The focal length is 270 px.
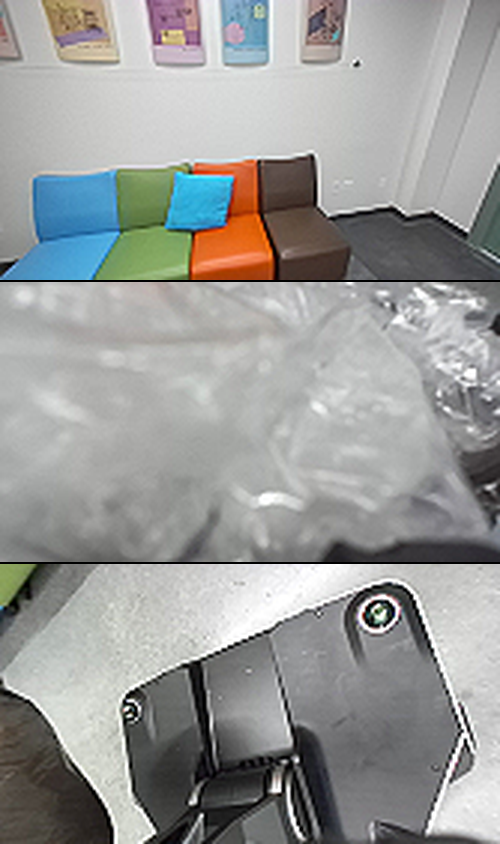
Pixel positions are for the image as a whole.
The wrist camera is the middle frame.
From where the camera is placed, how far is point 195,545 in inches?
5.25

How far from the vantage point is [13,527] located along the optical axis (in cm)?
13.1

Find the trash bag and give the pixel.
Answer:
[358,432]

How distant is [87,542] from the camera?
0.128m

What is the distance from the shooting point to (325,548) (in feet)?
0.324

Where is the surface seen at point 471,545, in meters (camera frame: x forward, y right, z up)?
(0.087, 0.071, -0.040)

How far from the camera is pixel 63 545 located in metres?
0.126

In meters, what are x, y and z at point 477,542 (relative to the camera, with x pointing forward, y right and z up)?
(0.089, 0.075, -0.040)

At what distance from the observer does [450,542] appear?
0.288 feet

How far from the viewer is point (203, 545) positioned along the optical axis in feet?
0.438

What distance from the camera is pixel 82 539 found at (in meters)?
0.128
